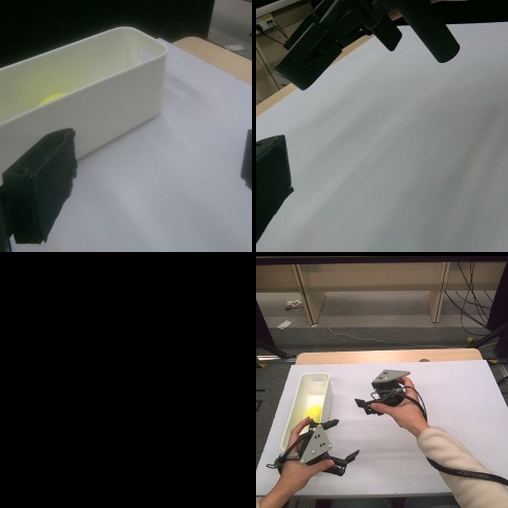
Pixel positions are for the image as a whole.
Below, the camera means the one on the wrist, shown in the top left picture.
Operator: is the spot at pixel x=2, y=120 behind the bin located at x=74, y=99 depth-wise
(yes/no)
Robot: Yes.
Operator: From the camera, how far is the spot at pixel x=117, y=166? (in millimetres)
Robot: The camera is 265 mm from the spot at pixel x=117, y=166.
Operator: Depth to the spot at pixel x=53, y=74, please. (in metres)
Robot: Looks like 0.286 m.
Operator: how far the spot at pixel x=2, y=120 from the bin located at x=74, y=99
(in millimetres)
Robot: I get 121 mm.
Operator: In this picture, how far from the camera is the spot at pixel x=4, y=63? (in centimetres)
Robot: Estimated at 106.8 cm.
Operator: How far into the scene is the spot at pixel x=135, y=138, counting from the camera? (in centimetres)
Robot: The camera is 29.1 cm from the spot at pixel x=135, y=138.
